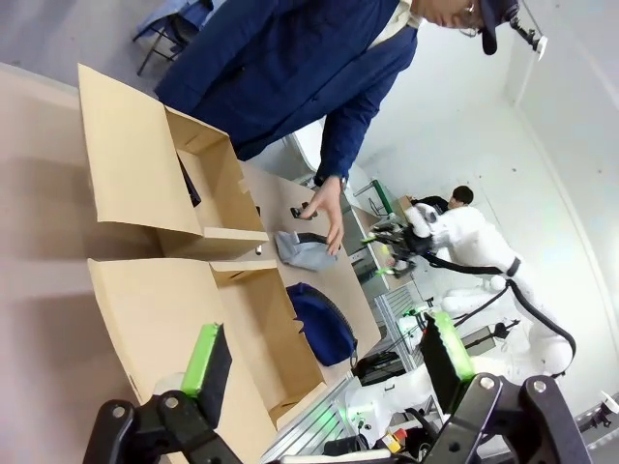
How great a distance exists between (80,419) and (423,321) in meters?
1.950

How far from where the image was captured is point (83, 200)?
15.77 inches

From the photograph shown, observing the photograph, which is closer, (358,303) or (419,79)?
(358,303)

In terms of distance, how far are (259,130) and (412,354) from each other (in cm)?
163.6

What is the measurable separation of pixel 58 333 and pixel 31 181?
190 mm

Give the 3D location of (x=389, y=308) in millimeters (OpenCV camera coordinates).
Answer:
(477, 429, 2034)

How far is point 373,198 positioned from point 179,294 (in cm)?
227.0

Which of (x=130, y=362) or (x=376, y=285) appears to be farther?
(x=376, y=285)

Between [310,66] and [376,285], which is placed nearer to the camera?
[310,66]

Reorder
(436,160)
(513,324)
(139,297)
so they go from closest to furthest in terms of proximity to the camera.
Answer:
(139,297), (513,324), (436,160)

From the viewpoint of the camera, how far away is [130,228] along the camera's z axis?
46.0cm

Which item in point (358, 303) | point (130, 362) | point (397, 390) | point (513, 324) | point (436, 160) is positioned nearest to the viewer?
point (130, 362)

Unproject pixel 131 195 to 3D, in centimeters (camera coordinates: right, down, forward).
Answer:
(-19.9, -4.6, 35.6)

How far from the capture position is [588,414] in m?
2.411

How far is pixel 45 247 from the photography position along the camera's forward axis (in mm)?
324

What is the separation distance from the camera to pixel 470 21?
62.6cm

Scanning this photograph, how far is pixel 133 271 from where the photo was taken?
12.24 inches

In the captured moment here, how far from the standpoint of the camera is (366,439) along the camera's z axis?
96.0 cm

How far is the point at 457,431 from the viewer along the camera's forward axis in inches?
2.86

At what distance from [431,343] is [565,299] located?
11.901ft

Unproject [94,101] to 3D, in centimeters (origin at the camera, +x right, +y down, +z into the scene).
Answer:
(-25.5, -16.0, 34.0)

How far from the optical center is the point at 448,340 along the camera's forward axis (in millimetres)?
113

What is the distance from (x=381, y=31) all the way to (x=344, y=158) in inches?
13.82
